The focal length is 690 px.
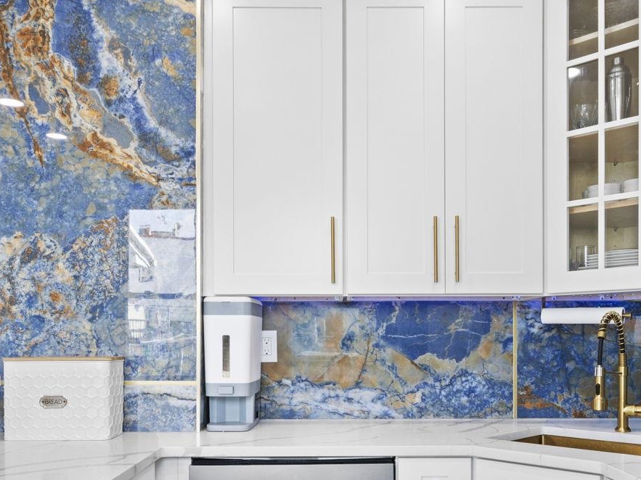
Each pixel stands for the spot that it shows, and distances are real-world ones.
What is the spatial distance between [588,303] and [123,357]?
1.74m

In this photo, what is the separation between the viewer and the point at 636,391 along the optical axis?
8.50 ft

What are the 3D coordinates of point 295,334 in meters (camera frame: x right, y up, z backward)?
(-0.09, -0.38, -2.70)

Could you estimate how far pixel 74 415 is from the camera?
2205mm

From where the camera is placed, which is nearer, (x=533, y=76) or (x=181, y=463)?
(x=181, y=463)

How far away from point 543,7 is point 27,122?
182 centimetres

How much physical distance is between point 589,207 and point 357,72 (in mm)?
914

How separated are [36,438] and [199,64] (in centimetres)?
137

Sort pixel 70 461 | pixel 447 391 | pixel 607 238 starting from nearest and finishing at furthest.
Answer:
pixel 70 461
pixel 607 238
pixel 447 391

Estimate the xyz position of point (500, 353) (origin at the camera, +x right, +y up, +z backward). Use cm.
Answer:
(71, -45, -267)

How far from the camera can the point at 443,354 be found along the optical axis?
268 centimetres

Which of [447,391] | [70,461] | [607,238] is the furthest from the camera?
[447,391]

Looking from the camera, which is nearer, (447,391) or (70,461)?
(70,461)

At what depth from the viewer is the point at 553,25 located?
2463 millimetres

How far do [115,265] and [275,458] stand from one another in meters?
0.90

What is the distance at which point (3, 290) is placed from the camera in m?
2.43

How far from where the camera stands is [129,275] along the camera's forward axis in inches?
95.8

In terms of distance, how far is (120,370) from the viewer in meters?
2.32

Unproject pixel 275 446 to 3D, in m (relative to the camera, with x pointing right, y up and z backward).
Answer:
(-0.14, -0.64, -2.09)

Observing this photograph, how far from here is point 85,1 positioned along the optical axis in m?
2.57

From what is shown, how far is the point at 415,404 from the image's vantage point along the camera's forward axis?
8.69 ft

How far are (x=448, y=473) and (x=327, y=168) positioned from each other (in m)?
1.11
